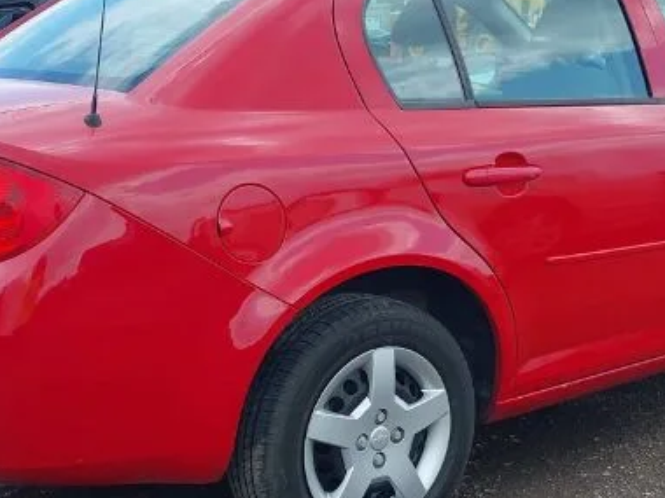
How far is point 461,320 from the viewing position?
333cm

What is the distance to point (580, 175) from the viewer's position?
10.9ft

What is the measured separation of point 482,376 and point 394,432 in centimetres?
40

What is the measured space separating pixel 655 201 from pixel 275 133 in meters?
1.25

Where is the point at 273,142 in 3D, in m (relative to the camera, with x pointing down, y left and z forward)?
(-0.24, 0.13, 2.84)

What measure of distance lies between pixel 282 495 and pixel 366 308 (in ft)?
1.60

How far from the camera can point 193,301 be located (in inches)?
105

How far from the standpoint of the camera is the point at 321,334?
2.88 m

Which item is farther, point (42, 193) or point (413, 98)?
point (413, 98)

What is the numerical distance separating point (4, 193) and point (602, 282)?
66.7 inches

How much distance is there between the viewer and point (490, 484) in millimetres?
3634

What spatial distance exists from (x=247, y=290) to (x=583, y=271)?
110 centimetres

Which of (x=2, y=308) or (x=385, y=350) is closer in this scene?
(x=2, y=308)

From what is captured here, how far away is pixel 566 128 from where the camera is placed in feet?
11.0

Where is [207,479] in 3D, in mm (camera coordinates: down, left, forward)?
(536, 290, 2848)

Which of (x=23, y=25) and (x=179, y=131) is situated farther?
(x=23, y=25)

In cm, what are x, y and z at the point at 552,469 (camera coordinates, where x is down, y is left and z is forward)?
(68, -68, 375)

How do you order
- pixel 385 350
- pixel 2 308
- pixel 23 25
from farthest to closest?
pixel 23 25, pixel 385 350, pixel 2 308

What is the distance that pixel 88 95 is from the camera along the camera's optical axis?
2927 millimetres

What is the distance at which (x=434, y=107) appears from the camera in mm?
3164

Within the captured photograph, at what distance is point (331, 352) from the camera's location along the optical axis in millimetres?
2878

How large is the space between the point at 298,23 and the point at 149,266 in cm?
77

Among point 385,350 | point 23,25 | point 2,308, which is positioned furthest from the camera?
point 23,25
